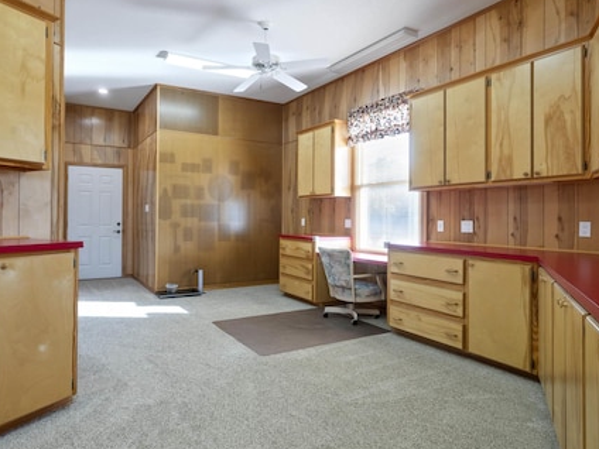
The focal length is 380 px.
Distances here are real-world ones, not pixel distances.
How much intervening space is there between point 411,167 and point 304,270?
1883mm

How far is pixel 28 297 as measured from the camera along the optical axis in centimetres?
183

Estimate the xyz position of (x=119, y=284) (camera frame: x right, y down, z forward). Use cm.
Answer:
(-297, 98, 595)

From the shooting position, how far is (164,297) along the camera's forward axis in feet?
16.6

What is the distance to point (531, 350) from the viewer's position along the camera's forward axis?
278 centimetres

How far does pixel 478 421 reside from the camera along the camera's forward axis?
7.28 feet

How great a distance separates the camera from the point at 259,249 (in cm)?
627

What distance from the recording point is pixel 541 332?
2.63 metres

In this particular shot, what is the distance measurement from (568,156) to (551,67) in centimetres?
66

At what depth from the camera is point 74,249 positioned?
2.05 meters

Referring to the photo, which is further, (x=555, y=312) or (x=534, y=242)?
(x=534, y=242)

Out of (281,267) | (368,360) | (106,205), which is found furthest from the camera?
(106,205)

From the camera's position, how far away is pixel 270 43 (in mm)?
4189

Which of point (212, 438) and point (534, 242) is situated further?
point (534, 242)

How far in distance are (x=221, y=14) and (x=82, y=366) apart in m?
3.28

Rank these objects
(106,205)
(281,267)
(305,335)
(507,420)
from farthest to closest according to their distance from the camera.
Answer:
(106,205) > (281,267) > (305,335) > (507,420)

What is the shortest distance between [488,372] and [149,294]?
13.9 ft

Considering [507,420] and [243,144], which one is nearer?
[507,420]

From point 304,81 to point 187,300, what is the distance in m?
3.48

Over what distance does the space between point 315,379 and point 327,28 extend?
3.32 metres

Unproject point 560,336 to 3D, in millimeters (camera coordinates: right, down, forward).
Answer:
(1183, 515, 1925)

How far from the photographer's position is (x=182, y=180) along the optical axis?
5530 mm

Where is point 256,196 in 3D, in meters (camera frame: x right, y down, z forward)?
(-0.75, -0.46, 6.24)
